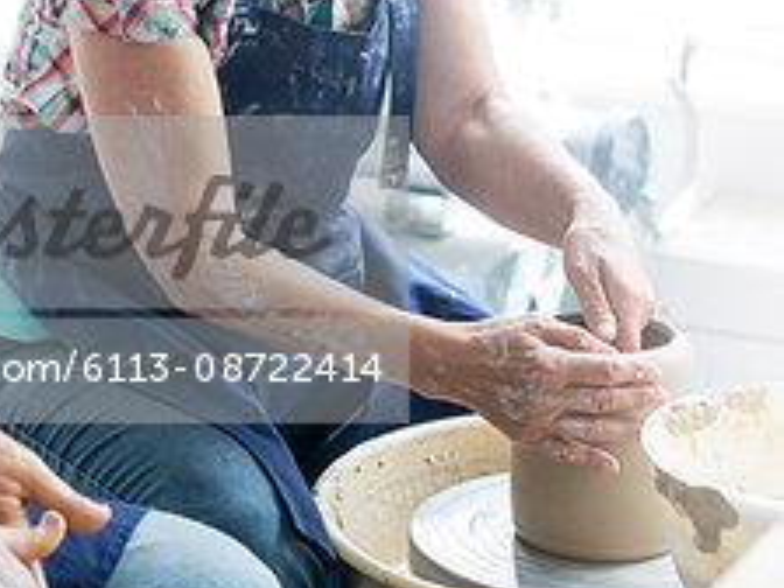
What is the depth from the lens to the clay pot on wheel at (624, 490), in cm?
174.9
